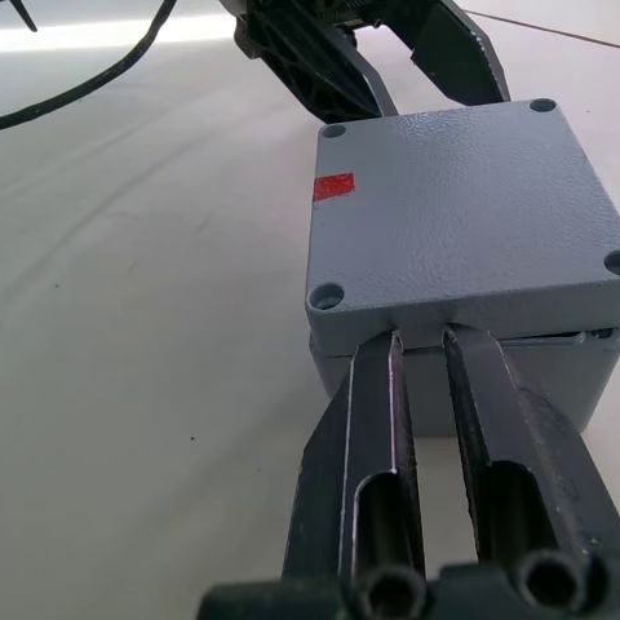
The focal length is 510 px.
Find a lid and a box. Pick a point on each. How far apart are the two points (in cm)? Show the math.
Lid: pixel (464, 215), depth ≈ 11.4 cm
Box: pixel (549, 375), depth ≈ 11.4 cm
Difference in the image plane ≈ 4.1 cm
Depth difference = 11.4 − 11.4 = 0.0 cm
Total distance = √(difference in the image plane² + depth difference²) = √(4.1² + 0.0²) = 4.1 cm
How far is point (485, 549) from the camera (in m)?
0.066
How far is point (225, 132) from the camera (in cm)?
25.2
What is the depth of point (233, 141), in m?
0.247
